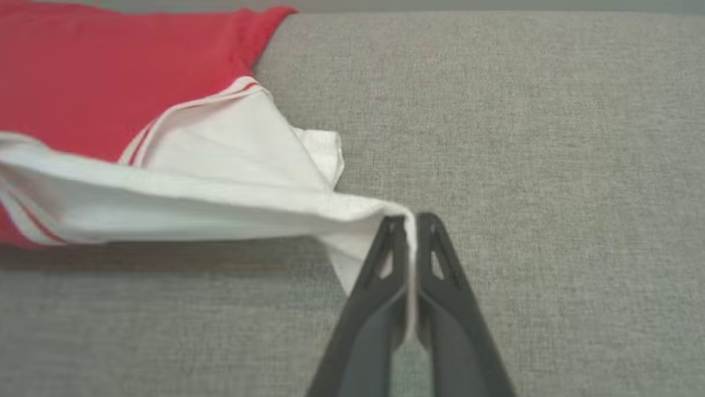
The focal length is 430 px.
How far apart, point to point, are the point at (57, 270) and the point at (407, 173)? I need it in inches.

The distance is about 6.0 in.

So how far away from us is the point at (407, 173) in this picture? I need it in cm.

It's roughly 19.1 cm from the lens.

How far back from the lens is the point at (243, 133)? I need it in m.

It's roughly 0.188 m from the lens.

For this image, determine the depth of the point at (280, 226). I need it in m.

About 0.141 m.

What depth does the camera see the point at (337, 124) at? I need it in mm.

Close to 211 mm.

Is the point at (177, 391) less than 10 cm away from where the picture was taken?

No

